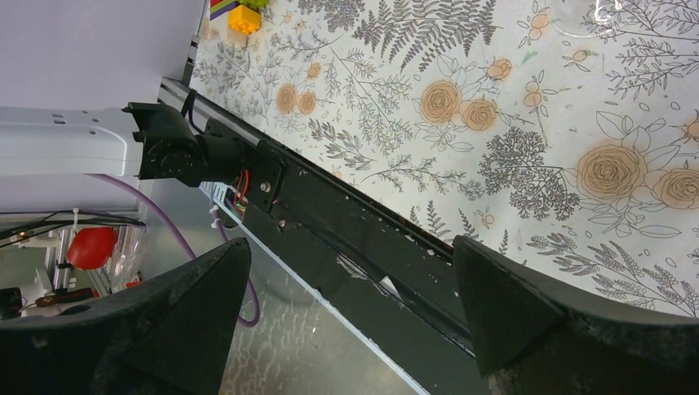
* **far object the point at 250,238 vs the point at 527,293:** The point at 250,238
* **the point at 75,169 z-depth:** 35.4 cm
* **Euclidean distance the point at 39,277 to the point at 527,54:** 146.1 cm
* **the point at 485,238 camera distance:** 30.4 cm
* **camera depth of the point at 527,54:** 28.3 cm
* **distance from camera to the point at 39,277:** 112.4 cm
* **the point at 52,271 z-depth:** 112.6 cm
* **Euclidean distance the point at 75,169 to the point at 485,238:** 40.0 cm
